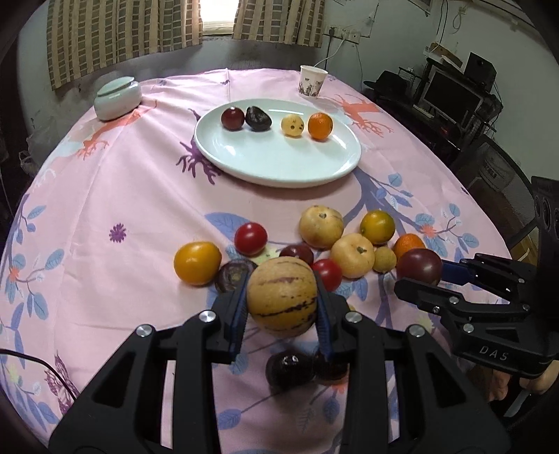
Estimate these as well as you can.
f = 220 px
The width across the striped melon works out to 0.03 m.
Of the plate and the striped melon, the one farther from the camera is the plate.
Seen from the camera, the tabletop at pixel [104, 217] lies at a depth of 0.20 m.
